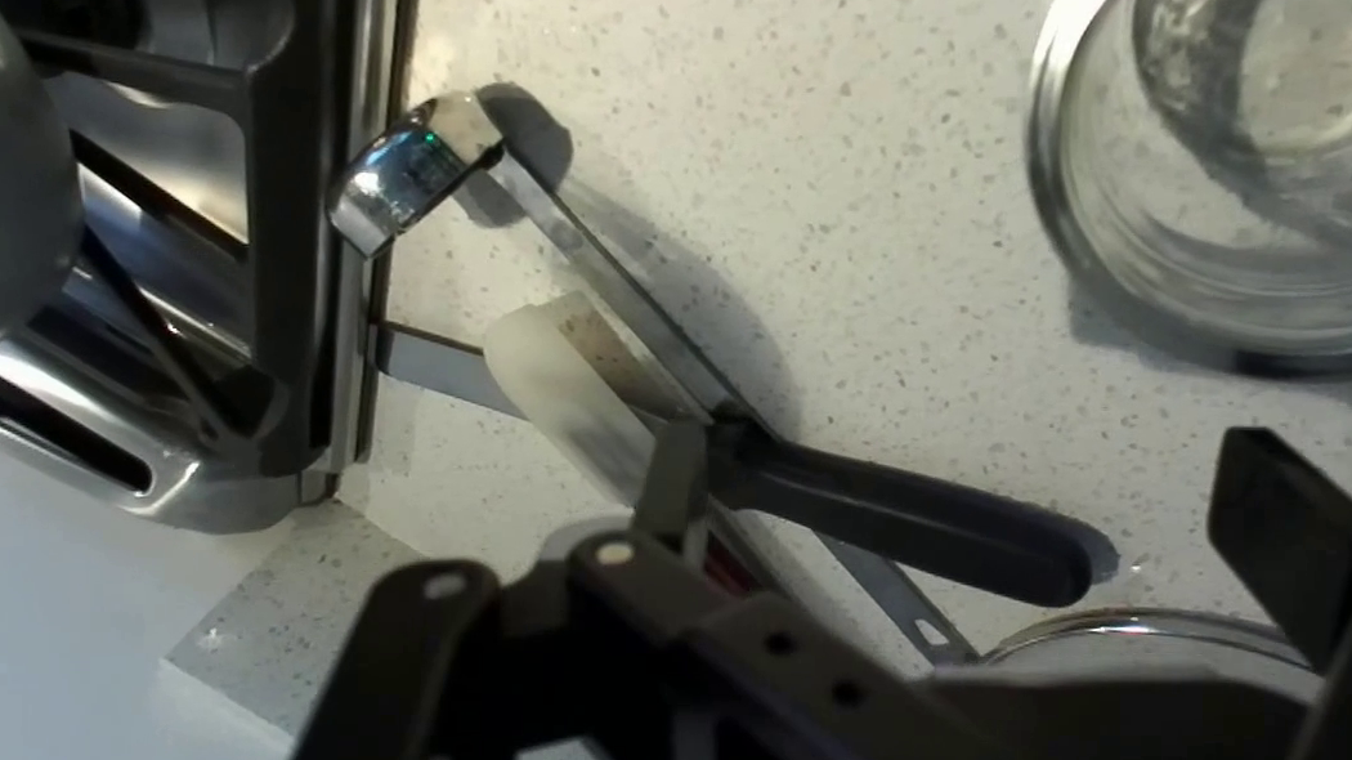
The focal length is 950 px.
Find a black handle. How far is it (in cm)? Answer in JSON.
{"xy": [961, 532], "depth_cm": 29.9}
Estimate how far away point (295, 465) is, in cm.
40.2
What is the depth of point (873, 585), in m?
0.36
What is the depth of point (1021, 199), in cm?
24.5
